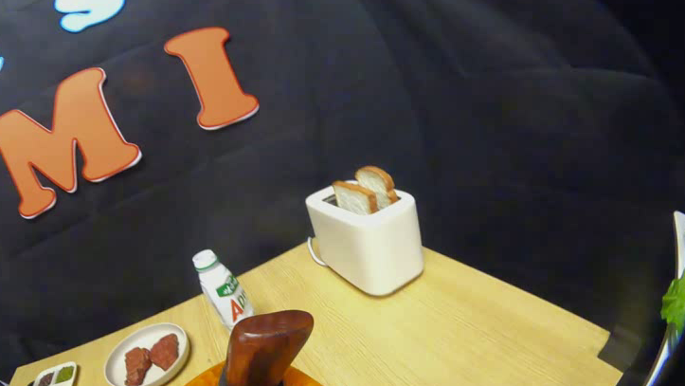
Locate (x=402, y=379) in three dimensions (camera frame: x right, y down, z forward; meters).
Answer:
(0.100, 0.263, 0.323)

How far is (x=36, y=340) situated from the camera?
0.456 metres

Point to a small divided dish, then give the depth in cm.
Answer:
[53, 380], 31.5 cm

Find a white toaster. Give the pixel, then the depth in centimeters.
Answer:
[367, 238], 45.7 centimeters

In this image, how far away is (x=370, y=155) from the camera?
0.905 metres

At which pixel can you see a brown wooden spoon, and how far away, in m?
(262, 345), 0.084 m

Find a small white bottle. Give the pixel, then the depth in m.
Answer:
[224,289], 0.423 m

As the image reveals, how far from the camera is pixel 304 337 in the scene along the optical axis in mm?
92

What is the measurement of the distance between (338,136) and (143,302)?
76.0cm

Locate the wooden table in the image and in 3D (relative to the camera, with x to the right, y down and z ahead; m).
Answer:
(471, 357), at (0.194, 0.229, 0.326)

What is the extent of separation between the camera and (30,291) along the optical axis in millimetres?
447

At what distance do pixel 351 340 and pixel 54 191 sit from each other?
2.452 ft

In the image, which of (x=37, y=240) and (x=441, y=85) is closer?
(x=37, y=240)

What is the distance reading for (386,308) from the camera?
18.65 inches

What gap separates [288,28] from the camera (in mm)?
727

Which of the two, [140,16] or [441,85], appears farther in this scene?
[441,85]

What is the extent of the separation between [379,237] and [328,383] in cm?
25.1

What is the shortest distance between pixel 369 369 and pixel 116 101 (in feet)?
2.596

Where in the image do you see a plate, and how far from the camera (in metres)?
[147,357], 0.413 metres

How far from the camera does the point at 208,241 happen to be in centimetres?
71.5

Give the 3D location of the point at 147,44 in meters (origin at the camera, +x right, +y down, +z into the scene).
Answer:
(-0.425, -0.439, 0.544)

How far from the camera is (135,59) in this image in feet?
1.757
